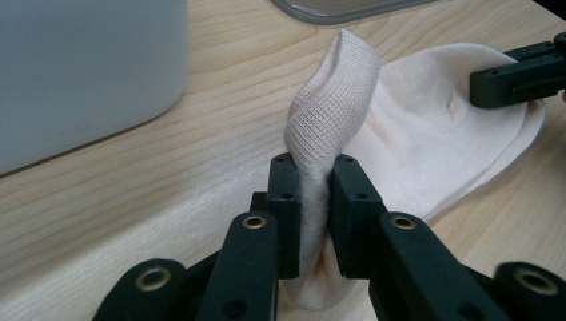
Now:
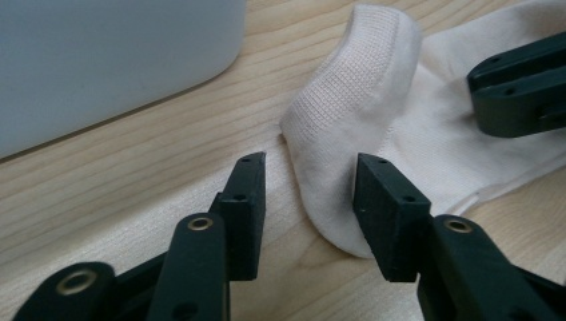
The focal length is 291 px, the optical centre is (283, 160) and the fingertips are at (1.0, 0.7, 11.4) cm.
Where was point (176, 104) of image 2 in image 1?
[115, 145]
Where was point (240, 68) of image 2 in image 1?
[183, 107]
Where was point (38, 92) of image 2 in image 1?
out of view
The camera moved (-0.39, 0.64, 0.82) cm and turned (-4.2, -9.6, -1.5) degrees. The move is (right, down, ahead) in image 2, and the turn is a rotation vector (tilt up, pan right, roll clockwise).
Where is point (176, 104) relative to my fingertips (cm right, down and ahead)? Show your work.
Match in image 1: (115, 145)
Lens distortion: small
Without the rotation = (115, 145) rotated by (4.2, 9.6, 1.5) degrees = (175, 122)
Disparity in y = 122 - 104 = 18 px
Pixels from centre = 122 - 160 = -38 px
Depth = (focal length * move down - pixels from centre * move ahead) / disparity = (291 * 0.64 - (-38) * 0.82) / 18 = (186.24 - (-31.16)) / 18 = 217.4 / 18 = 12.1 cm
Right of the camera = (x - centre x) * depth / focal length = (176 - 283) * 12.1 / 291 = -4.4 cm
Down from the camera = (y - centre y) * depth / focal length = (104 - 160) * 12.1 / 291 = -2.3 cm
Offset = (right, down, depth) - fingertips = (-4.4, -2.3, 12.1) - (1.0, 0.7, 11.4) = (-5.4, -3.0, 0.7) cm
Between the fingers? no
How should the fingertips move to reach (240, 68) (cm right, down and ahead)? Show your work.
Match in image 1: (183, 107)
Lens distortion: small
Without the rotation = (183, 107) rotated by (4.2, 9.6, 1.5) degrees = (236, 85)
Disparity in y = 85 - 68 = 17 px
Pixels from centre = 85 - 160 = -75 px
Depth = (focal length * move down - pixels from centre * move ahead) / disparity = (291 * 0.64 - (-75) * 0.82) / 17 = (186.24 - (-61.5)) / 17 = 247.74 / 17 = 14.6 cm
Right of the camera = (x - centre x) * depth / focal length = (240 - 283) * 14.6 / 291 = -2.2 cm
Down from the camera = (y - centre y) * depth / focal length = (68 - 160) * 14.6 / 291 = -4.6 cm
Offset = (right, down, depth) - fingertips = (-2.2, -4.6, 14.6) - (1.0, 0.7, 11.4) = (-3.2, -5.3, 3.2) cm
Between the fingers? no
